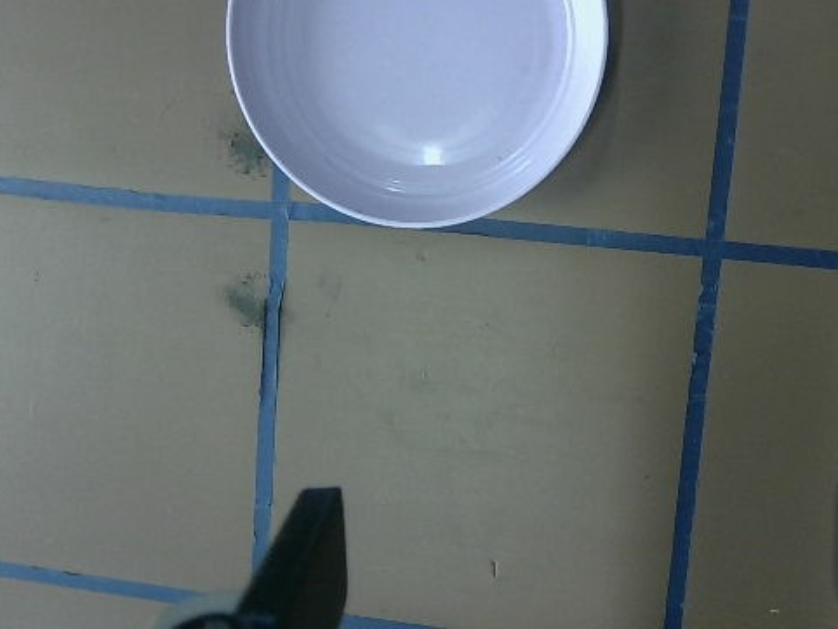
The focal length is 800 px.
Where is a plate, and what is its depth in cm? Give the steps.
Pixel: (418, 30)
Edges: (226, 31), (607, 31)
Span in pixels = 607 − 226 = 381 px
Real span ≈ 19.7 cm
Depth = focal length × real span / span in pixels = 800 × 19.7 / 381 = 41.4 cm
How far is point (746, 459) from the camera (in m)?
0.434
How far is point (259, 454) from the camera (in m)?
0.463
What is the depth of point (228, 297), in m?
0.457
